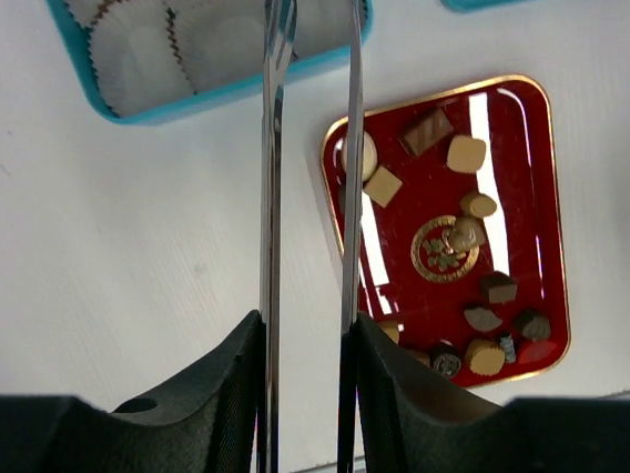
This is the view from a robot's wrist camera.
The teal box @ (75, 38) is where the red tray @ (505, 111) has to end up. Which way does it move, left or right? Left.
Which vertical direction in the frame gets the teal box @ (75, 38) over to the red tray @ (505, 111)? Down.
